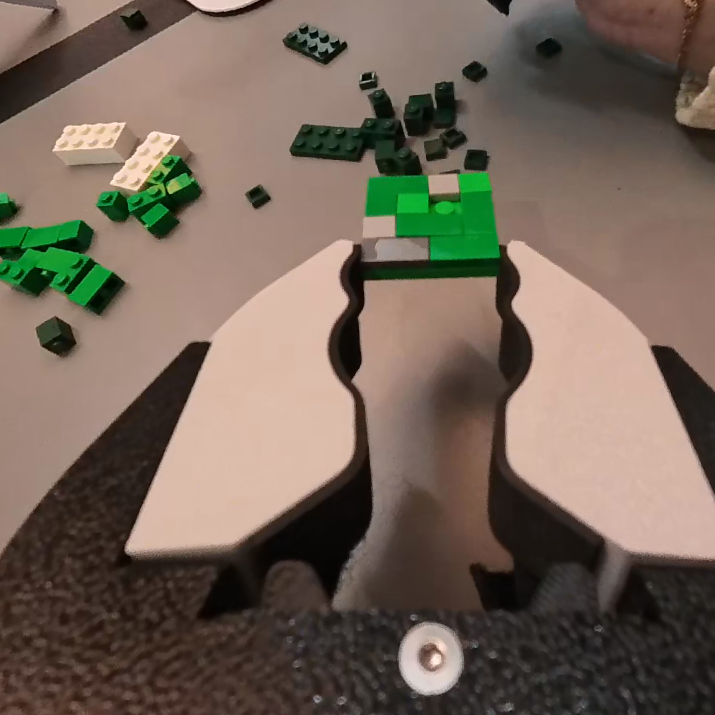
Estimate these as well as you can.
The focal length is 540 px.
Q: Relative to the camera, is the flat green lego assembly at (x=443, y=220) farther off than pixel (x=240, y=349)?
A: yes
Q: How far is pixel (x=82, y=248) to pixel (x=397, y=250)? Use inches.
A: 6.6 in or so.
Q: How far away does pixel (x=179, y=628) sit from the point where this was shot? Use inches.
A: 2.4 in, roughly.
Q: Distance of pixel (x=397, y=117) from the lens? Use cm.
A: It's roughly 21.9 cm from the lens.
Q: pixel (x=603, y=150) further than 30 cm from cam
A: no
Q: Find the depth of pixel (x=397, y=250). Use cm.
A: 12.1 cm.
